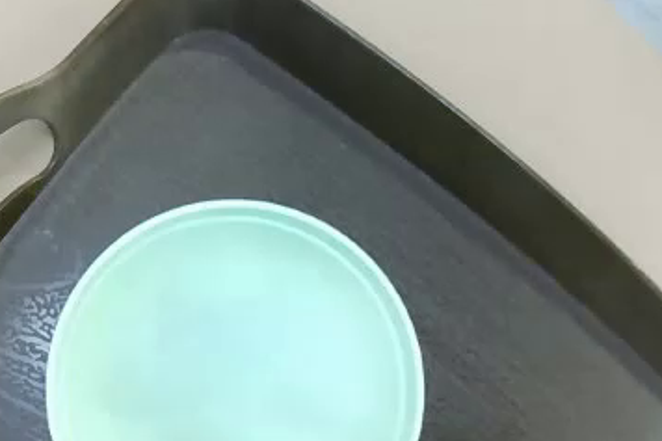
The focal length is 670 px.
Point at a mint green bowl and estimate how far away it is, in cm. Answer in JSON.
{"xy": [235, 365], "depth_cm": 21.8}
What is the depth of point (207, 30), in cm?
26.8
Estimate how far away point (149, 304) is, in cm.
20.9
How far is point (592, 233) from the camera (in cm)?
24.7
